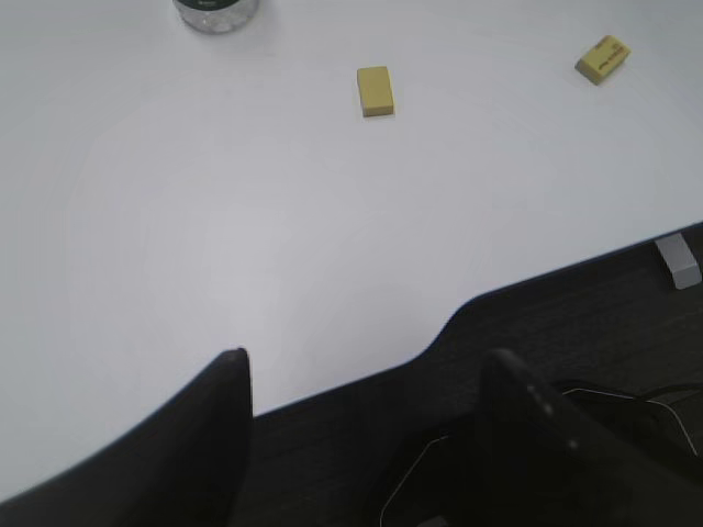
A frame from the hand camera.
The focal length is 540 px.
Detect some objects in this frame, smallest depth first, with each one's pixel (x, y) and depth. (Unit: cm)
1. yellow wooden block: [375, 88]; 37.1 cm
2. yellow wooden block: [609, 54]; 38.4 cm

